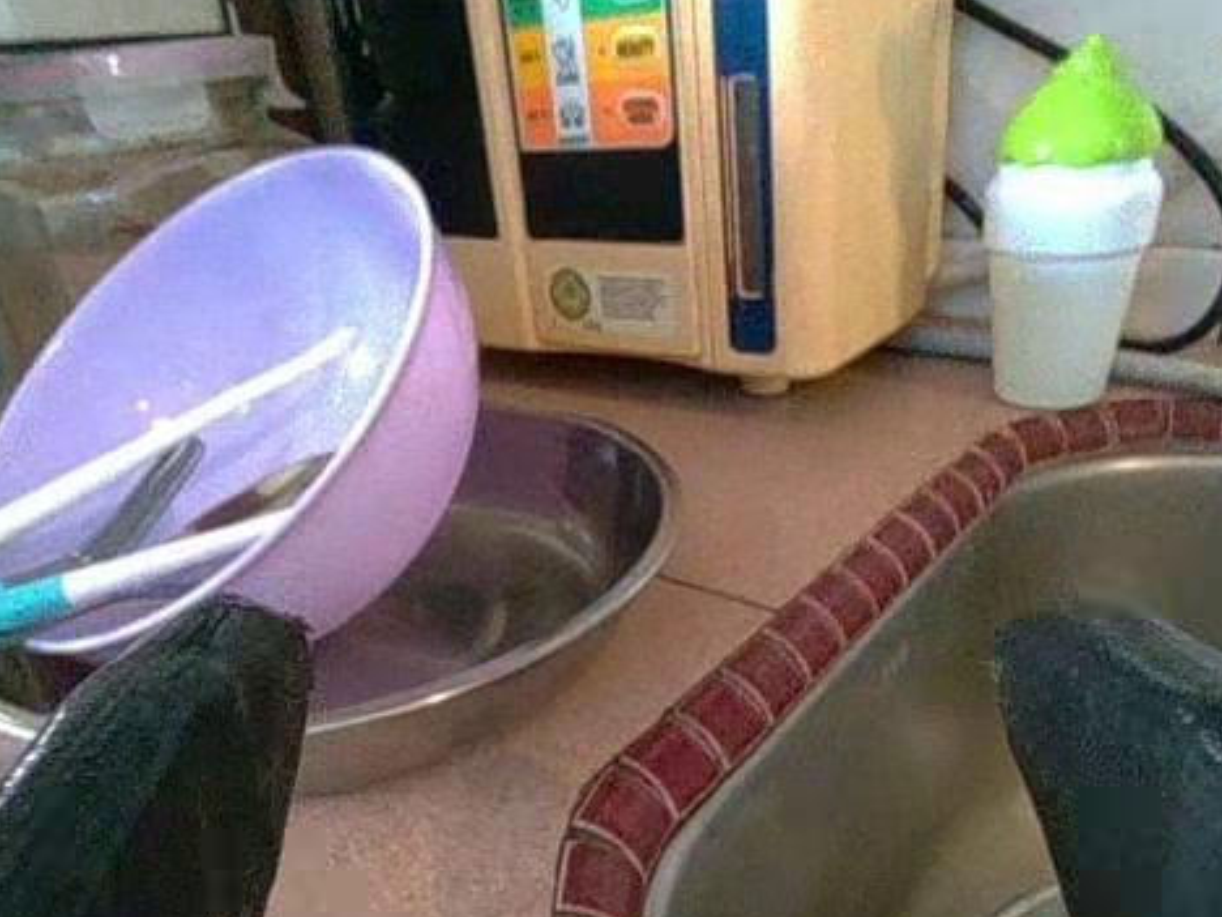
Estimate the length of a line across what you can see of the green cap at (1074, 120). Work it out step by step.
True span: about 3.4 cm
Edge pixels: (1041, 87), (1117, 163)
Span in pixels = sqrt((1117 - 1041)^2 + (163 - 87)^2) = 107 px
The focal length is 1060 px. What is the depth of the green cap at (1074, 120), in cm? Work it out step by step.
Distance = focal length * true span / span in pixels = 1060 * 3.4 / 107 = 33.7 cm
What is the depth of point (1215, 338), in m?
0.408
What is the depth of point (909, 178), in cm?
37.8
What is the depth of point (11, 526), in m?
0.242
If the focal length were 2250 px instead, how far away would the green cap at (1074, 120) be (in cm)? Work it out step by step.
Distance = focal length * true span / span in pixels = 2250 * 3.4 / 107 = 71.5 cm
